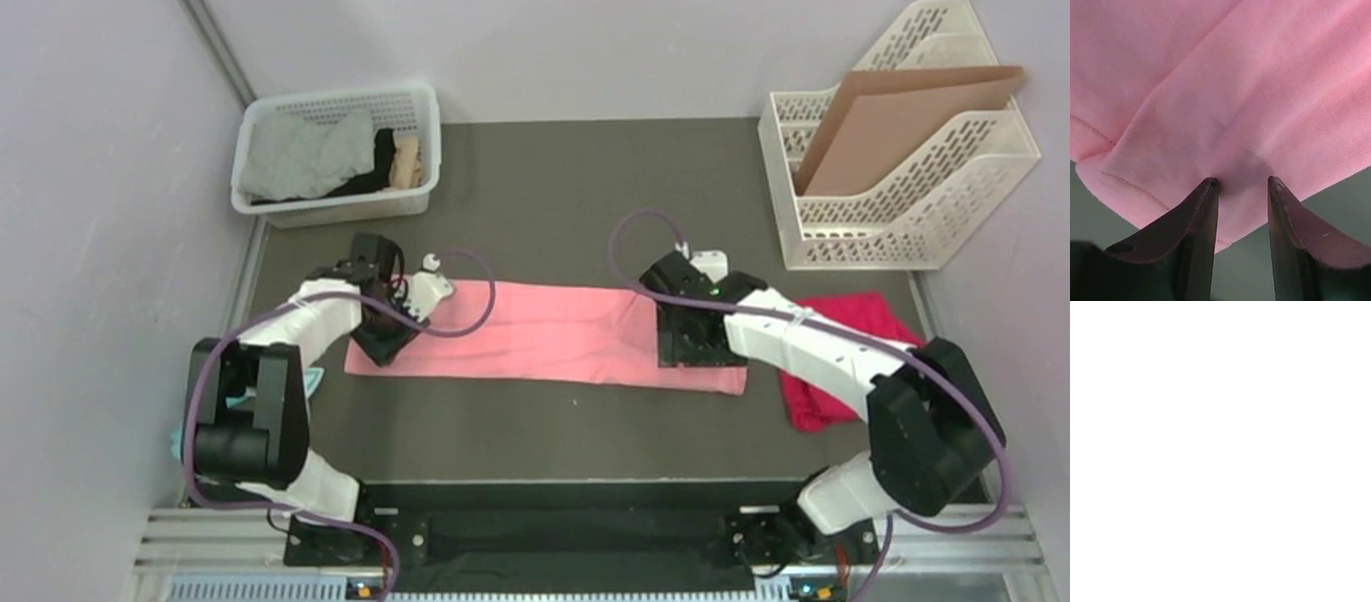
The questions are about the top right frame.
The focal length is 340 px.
how far left-right is the pink t-shirt at pixel 1304,65 relative to the hand
Answer in m. Count right as positive.
Answer:
0.021
How far does the TCP still need to travel forward to reach the level of the pink t-shirt at pixel 1304,65? Answer in m.
Answer:
0.014
